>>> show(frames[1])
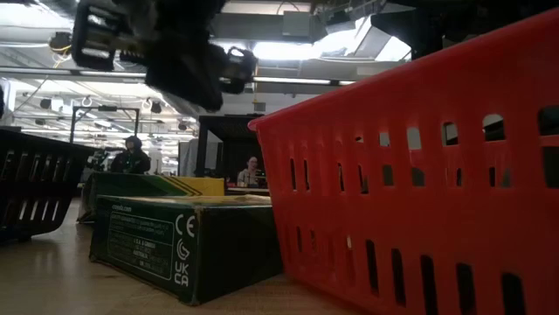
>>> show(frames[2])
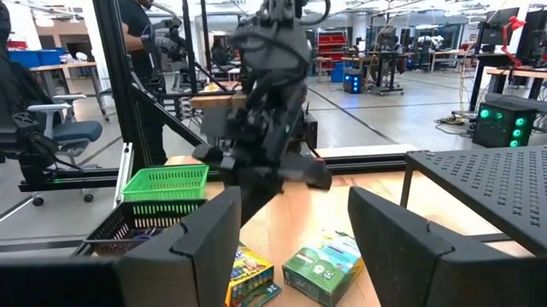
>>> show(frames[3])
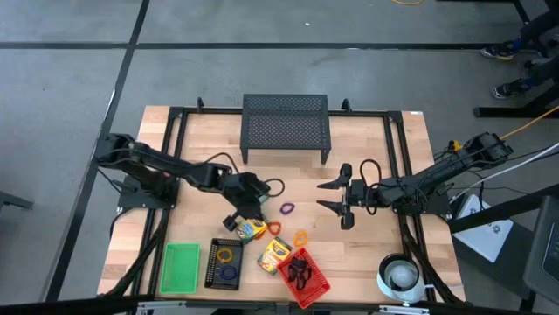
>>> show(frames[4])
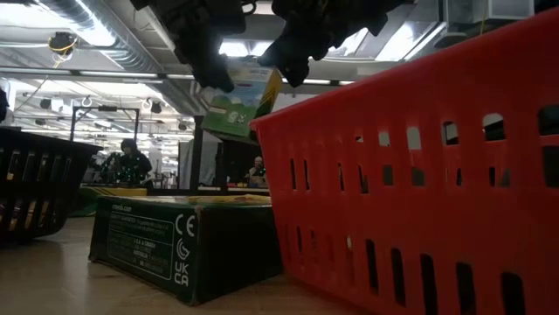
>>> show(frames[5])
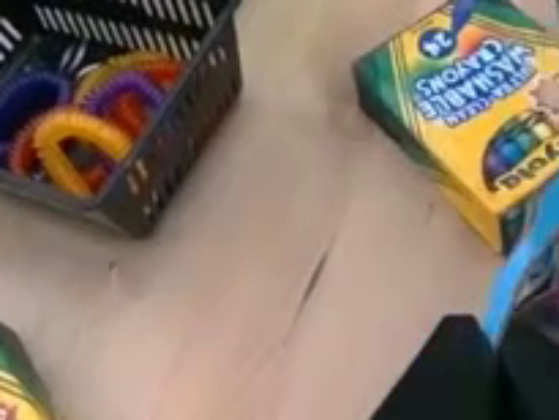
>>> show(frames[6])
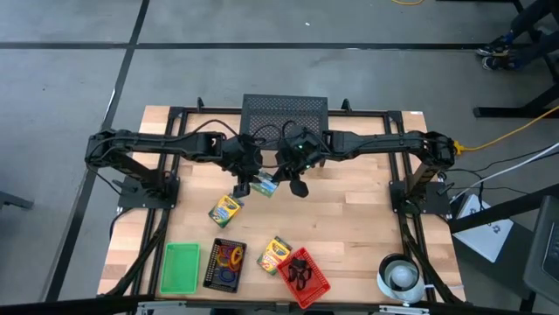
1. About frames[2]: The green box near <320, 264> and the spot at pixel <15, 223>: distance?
2.6 m
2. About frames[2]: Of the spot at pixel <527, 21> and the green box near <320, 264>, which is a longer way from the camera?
the spot at pixel <527, 21>
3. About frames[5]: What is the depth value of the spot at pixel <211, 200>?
0.4 m
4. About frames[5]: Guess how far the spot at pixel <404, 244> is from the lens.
0.3 m
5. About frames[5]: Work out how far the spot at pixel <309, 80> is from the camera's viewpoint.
0.4 m
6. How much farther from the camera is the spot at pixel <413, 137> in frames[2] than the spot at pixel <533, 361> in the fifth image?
3.2 m
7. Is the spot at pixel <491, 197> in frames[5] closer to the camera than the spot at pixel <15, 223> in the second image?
yes
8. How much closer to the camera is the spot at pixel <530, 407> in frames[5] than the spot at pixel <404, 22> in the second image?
4.8 m
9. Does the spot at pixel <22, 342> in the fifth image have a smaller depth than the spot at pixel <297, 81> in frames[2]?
no
